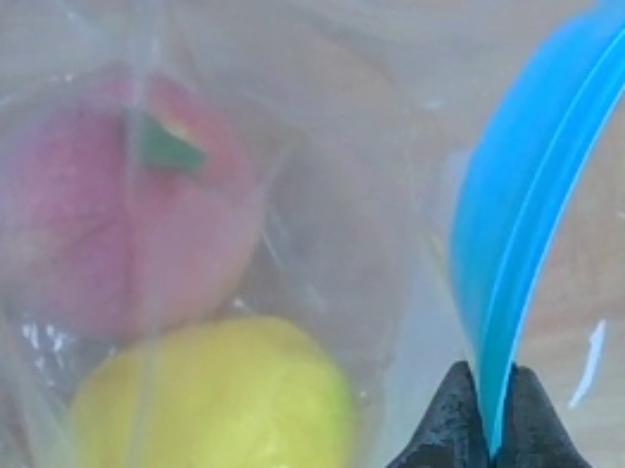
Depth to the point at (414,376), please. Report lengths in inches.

about 13.5 inches

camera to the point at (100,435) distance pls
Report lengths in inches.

about 12.4 inches

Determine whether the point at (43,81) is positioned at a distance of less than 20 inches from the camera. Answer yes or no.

yes

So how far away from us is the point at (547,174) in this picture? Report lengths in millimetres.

about 131 millimetres

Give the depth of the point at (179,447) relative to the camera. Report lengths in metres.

about 0.307 metres

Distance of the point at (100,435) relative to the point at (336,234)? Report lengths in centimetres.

about 9.5 centimetres

